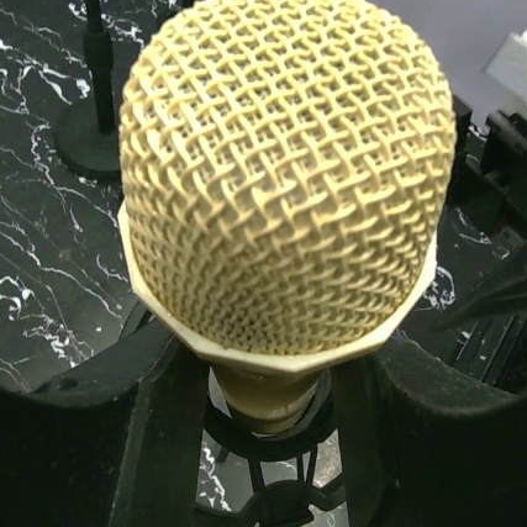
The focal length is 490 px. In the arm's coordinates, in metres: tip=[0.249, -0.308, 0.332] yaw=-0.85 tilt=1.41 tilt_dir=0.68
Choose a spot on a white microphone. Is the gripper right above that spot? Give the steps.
White microphone: pixel (288, 133)
Spot straight below the gripper: (271, 295)
Error right in the picture ≈ -0.020 m, after correcting for the viewing angle (in raw pixels, the point is right of the landing spot)
Error up in the picture ≈ -0.021 m, after correcting for the viewing angle (in raw pixels, the point is above the landing spot)
Picture right, in the arm's axes = (cos(yaw), sin(yaw)) = (cos(-0.85), sin(-0.85)) = (0.660, -0.751)
Picture up, in the arm's axes = (-sin(yaw), cos(yaw)) = (0.751, 0.660)
Move = error right × picture right + error up × picture up = -0.020 × (0.660, -0.751) + (-0.021) × (0.751, 0.660) = (-0.029, 0.001) m
Target = tip + move = (0.249, -0.308) + (-0.029, 0.001) = (0.220, -0.307) m
Distance to move = √((-0.029)² + 0.001²) = 0.029 m
Lined up (within 0.02 m)? 0.029 ≥ 0.02, so no
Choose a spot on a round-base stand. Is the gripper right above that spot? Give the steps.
Round-base stand: pixel (87, 151)
Spot straight below the gripper: (271, 295)
Error right in the picture ≈ -0.131 m
Error up in the picture ≈ 0.269 m
Picture right, in the arm's axes = (cos(yaw), sin(yaw)) = (cos(-0.85), sin(-0.85)) = (0.660, -0.751)
Picture up, in the arm's axes = (-sin(yaw), cos(yaw)) = (0.751, 0.660)
Move = error right × picture right + error up × picture up = -0.131 × (0.660, -0.751) + 0.269 × (0.751, 0.660) = (0.116, 0.276) m
Target = tip + move = (0.249, -0.308) + (0.116, 0.276) = (0.365, -0.032) m
Distance to move = √(0.116² + 0.276²) = 0.299 m
Lined up (within 0.02 m)? 0.299 ≥ 0.02, so no
